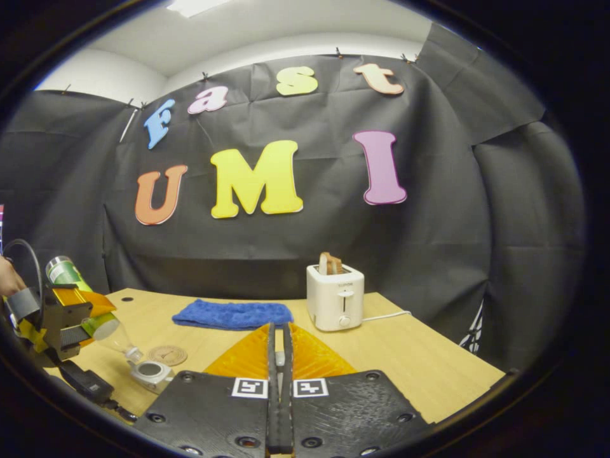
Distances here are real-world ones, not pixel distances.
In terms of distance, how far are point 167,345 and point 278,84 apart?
1.268 metres

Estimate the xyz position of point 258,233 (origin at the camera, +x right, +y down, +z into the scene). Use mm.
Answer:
(-163, 19, 701)

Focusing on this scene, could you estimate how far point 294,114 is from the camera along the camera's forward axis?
0.757 m

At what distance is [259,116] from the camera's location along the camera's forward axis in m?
0.781

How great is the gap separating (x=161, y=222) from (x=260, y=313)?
0.622 m

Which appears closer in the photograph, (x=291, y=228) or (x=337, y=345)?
(x=337, y=345)

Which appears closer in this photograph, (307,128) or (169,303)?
(169,303)

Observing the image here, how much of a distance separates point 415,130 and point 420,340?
30.82 inches

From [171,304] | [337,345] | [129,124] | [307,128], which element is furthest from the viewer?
[129,124]

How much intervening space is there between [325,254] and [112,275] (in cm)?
113.6

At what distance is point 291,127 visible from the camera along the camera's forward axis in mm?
749

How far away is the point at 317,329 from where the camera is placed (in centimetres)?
46.7

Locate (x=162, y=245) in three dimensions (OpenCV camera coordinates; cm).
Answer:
(-60.6, 8.0, 71.8)

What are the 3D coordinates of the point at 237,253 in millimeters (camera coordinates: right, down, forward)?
(-238, 99, 697)

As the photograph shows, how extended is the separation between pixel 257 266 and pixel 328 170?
18.10 inches

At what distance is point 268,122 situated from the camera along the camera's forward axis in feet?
2.520

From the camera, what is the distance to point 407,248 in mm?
635

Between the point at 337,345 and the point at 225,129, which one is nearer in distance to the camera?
the point at 337,345

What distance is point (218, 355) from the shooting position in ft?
1.091

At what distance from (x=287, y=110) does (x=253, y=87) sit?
31.7cm

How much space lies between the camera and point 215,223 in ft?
2.353

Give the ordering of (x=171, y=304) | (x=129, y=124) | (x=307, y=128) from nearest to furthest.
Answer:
(x=171, y=304), (x=307, y=128), (x=129, y=124)

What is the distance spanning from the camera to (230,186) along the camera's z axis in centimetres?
73.6
